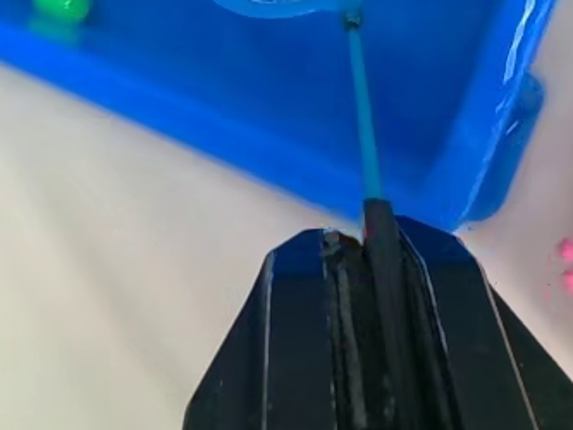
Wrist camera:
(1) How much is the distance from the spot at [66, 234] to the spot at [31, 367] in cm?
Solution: 6.1 centimetres.
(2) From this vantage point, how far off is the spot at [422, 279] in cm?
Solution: 7.4 centimetres.
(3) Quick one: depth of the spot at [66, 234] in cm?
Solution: 28.6 centimetres.
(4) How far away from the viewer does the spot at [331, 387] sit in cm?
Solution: 6.1 centimetres.
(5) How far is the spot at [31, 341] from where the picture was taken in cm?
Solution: 29.7 centimetres.
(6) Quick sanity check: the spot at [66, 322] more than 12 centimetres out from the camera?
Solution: Yes.
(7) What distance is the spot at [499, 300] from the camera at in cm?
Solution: 6.9 centimetres.
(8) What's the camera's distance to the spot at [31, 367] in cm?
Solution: 29.8 centimetres.
